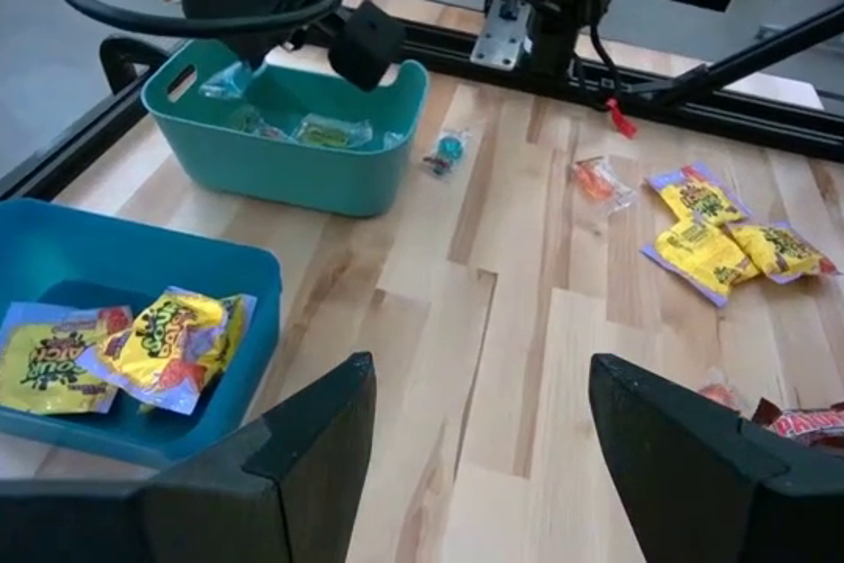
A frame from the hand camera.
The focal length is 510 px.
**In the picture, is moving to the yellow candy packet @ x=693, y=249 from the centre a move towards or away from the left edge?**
away from

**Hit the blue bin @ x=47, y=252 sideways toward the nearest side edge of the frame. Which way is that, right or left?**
left

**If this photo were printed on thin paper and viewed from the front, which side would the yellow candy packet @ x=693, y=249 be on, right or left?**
right

